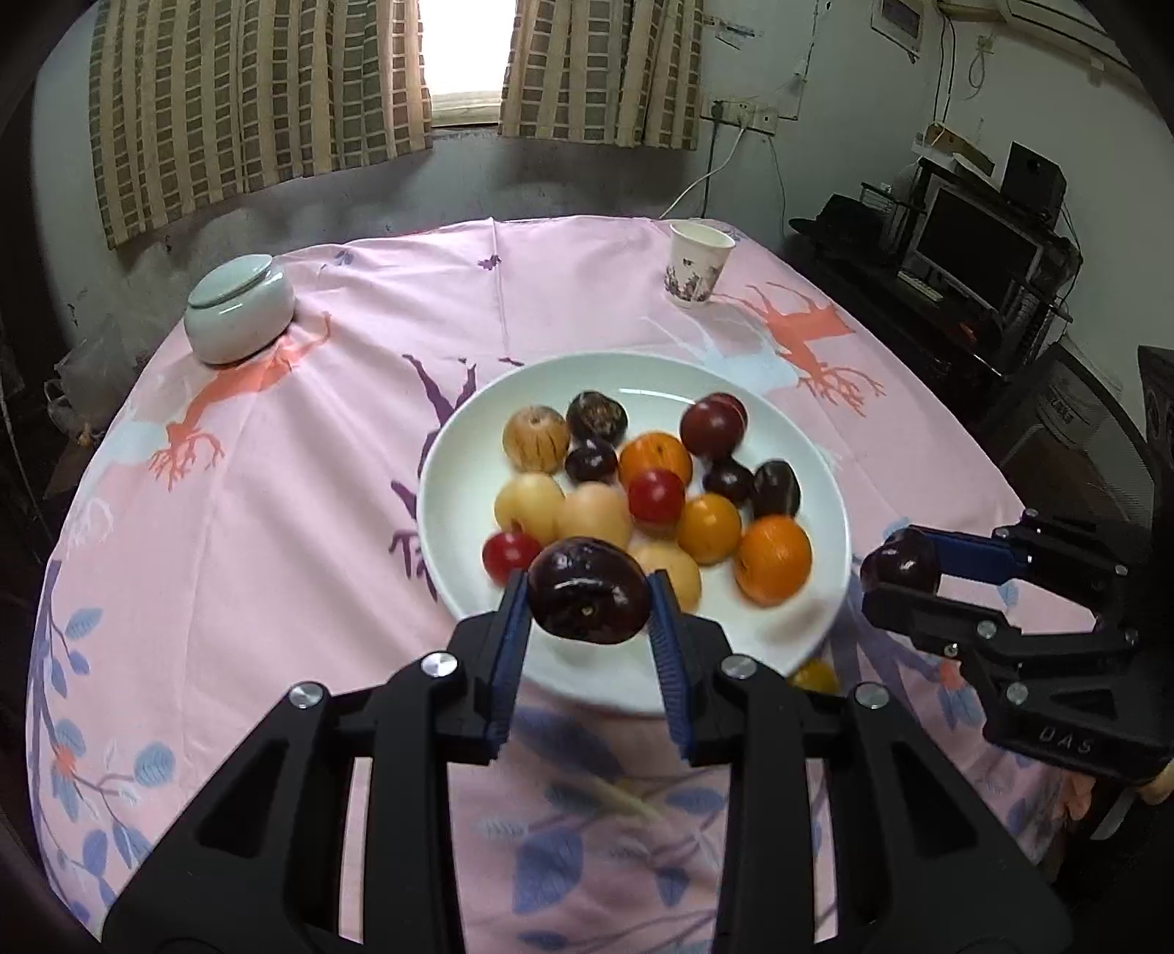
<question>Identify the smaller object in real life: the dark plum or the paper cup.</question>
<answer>the dark plum</answer>
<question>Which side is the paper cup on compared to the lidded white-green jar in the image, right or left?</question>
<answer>right</answer>
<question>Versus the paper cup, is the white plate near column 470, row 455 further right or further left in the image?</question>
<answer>left</answer>
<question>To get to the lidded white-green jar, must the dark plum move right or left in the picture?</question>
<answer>left</answer>
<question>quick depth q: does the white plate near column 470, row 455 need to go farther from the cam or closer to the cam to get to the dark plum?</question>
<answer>closer</answer>
